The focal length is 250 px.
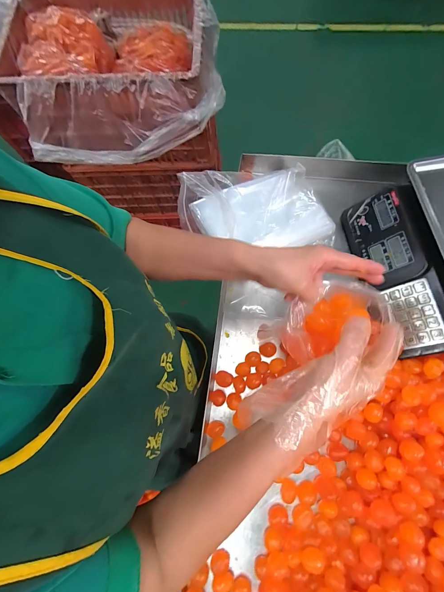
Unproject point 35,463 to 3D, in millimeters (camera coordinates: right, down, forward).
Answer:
(-116, 106, 157)

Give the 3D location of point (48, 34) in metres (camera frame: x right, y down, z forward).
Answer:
(-0.386, -0.585, 0.658)

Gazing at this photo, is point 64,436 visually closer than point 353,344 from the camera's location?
Yes

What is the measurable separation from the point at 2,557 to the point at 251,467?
17.5cm

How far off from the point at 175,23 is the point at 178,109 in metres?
0.27

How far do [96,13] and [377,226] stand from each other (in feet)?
2.69

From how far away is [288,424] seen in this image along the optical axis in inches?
8.75

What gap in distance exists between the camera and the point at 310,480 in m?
0.41

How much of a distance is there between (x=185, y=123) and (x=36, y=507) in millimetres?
697

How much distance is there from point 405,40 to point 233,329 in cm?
269.3

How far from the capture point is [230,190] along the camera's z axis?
1.767ft

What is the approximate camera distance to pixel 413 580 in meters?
0.30

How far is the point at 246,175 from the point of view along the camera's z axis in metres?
0.56

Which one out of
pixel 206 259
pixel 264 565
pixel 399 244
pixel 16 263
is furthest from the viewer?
pixel 399 244

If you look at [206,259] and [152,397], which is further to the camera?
[206,259]

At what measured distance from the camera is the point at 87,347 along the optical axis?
8.59 inches

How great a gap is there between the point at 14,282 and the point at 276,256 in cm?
23.5

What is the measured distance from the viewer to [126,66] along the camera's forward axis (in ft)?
2.31

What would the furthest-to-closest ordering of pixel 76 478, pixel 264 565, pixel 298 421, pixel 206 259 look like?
pixel 264 565, pixel 206 259, pixel 298 421, pixel 76 478

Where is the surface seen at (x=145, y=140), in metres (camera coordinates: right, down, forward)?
(-0.175, -0.364, 0.650)

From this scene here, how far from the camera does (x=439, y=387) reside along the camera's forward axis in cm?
38.6

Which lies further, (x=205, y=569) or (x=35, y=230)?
(x=205, y=569)

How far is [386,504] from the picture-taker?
0.35 metres
